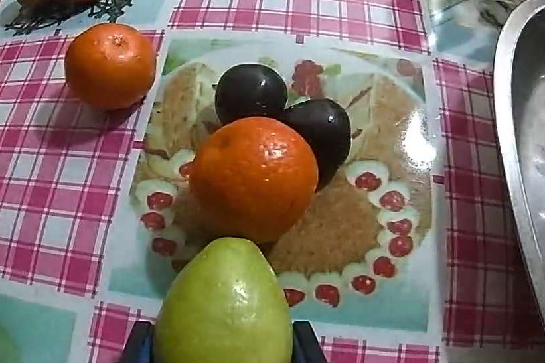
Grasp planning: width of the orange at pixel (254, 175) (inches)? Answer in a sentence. The real width of the orange at pixel (254, 175) is roughly 1.5 inches.
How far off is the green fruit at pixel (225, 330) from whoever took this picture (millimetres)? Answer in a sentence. From where the picture was taken, the green fruit at pixel (225, 330) is about 97 millimetres away.
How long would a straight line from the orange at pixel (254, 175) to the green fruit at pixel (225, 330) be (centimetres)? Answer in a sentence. The distance from the orange at pixel (254, 175) to the green fruit at pixel (225, 330) is 4.3 centimetres.
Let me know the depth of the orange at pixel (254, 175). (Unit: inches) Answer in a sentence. The orange at pixel (254, 175) sits 4.4 inches from the camera.
